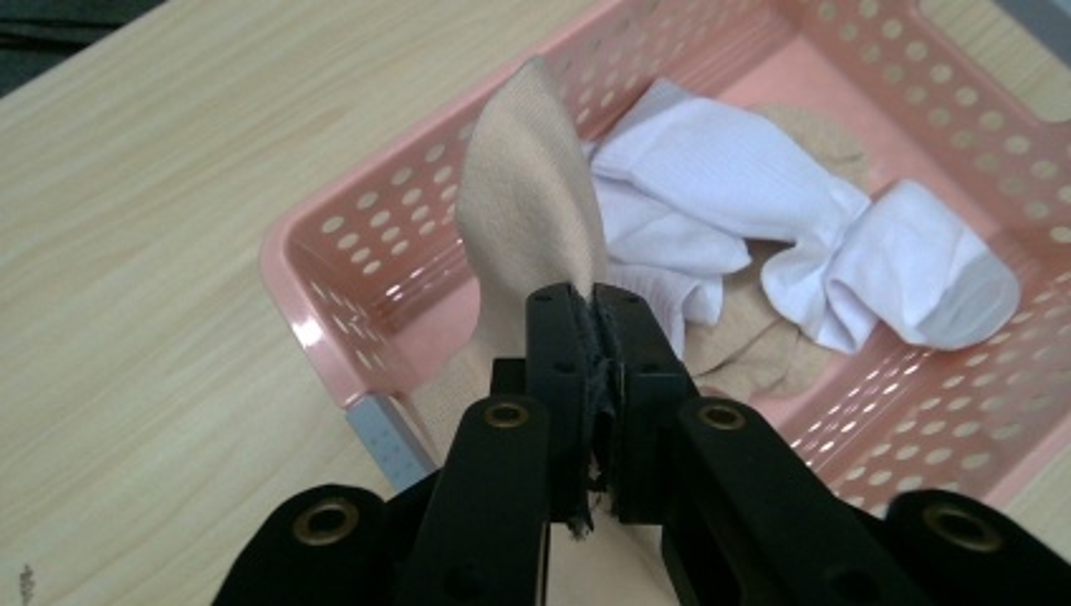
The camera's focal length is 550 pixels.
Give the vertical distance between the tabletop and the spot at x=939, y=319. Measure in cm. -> 1.7 cm
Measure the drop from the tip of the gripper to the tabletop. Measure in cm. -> 14.4 cm
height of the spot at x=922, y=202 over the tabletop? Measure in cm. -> 1.6 cm
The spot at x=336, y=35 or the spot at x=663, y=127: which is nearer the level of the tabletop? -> The spot at x=336, y=35
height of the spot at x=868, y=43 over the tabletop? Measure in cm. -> 2.7 cm
